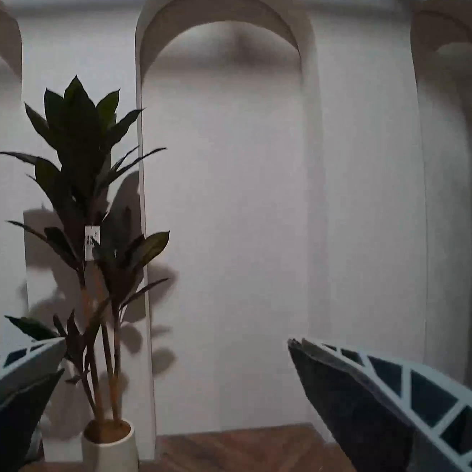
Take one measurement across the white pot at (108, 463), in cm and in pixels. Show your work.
Actual size ≈ 21.7 cm
Opposite edges: (82, 463), (137, 454)
Apparent size = √((137 − 82)² + (463 − 454)²) = 56 px
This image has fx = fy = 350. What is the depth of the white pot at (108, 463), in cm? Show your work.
Distance = focal length × actual size ÷ apparent size = 350 × 21.7 ÷ 56 = 135.6 cm
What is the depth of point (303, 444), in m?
1.512
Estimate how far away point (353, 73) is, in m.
1.474
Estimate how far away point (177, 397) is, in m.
1.677
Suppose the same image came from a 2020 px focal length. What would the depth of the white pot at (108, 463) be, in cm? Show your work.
Distance = focal length × actual size ÷ apparent size = 2020 × 21.7 ÷ 56 = 782.8 cm
